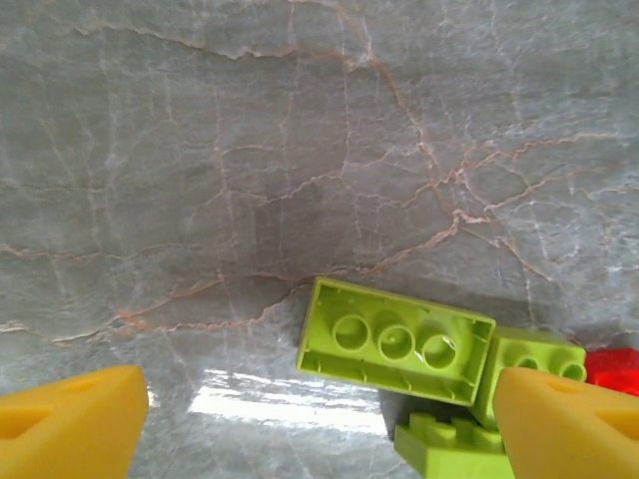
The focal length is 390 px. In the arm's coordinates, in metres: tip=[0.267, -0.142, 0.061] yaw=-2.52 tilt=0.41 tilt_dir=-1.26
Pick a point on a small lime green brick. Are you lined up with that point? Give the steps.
Small lime green brick: at (369, 336)
Going straight down, the gripper lands at: (305, 337)
Error right in the image ≈ 0.022 m
Error up in the image ≈ -0.001 m
Image right, in the arm's axes = (cos(yaw), sin(yaw)) = (cos(-2.52), sin(-2.52)) = (-0.813, -0.582)
Image up, in the arm's axes = (-sin(yaw), cos(yaw)) = (0.582, -0.813)
Move = error right · image right + error up · image up = 0.022 · (-0.813, -0.582) + (-0.001) · (0.582, -0.813) = (-0.018, -0.012) m
Goal = tip + move = (0.267, -0.142) + (-0.018, -0.012) = (0.249, -0.154) m
Length of the move = √((-0.018)² + (-0.012)²) = 0.022 m
Lined up (within 0.02 m)? 0.022 ≥ 0.02, so no
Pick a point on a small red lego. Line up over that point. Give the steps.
Small red lego: at (611, 368)
Going straight down, the gripper lands at: (305, 337)
Error right in the image ≈ 0.110 m
Error up in the image ≈ -0.016 m
Image right, in the arm's axes = (cos(yaw), sin(yaw)) = (cos(-2.52), sin(-2.52)) = (-0.813, -0.582)
Image up, in the arm's axes = (-sin(yaw), cos(yaw)) = (0.582, -0.813)
Move = error right · image right + error up · image up = 0.110 · (-0.813, -0.582) + (-0.016) · (0.582, -0.813) = (-0.099, -0.051) m
Goal = tip + move = (0.267, -0.142) + (-0.099, -0.051) = (0.168, -0.193) m
Length of the move = √((-0.099)² + (-0.051)²) = 0.111 m
Lined up to begin with (within 0.02 m)? 0.111 ≥ 0.02, so no
